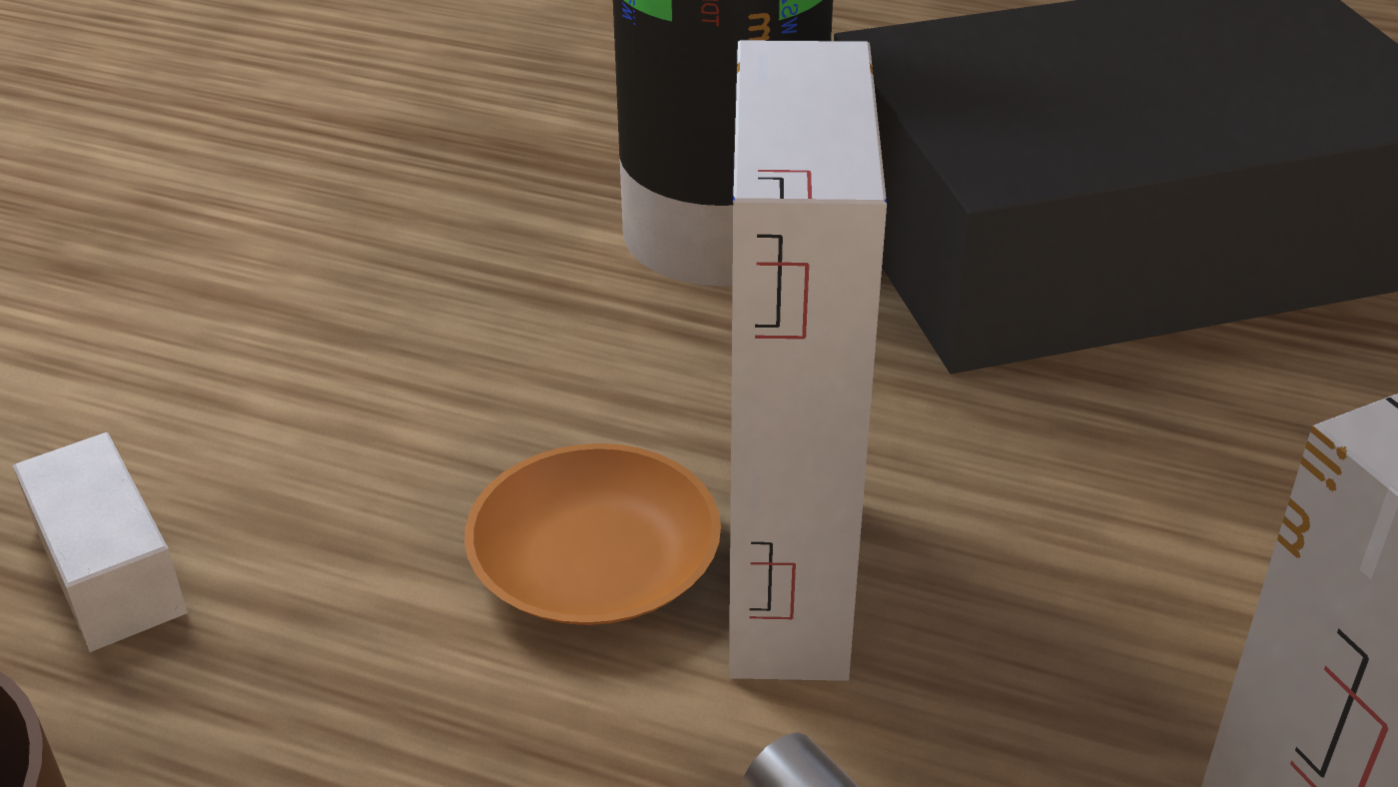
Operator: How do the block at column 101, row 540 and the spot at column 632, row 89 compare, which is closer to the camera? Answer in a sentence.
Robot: That would be the block at column 101, row 540.
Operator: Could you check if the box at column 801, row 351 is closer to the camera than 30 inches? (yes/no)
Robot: yes
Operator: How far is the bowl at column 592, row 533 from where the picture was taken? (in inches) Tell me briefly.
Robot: 22.2 inches.
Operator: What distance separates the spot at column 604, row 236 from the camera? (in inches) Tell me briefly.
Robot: Somewhere near 28.1 inches.
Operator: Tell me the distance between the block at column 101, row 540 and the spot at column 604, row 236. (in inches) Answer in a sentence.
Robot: They're about 10.6 inches apart.
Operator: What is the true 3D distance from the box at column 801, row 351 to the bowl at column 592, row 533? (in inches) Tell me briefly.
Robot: 6.2 inches
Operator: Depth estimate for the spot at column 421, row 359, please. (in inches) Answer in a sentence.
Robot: I'd say 25.4 inches.
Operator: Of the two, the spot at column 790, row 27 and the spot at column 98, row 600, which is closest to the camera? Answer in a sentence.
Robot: The spot at column 98, row 600 is nearer.
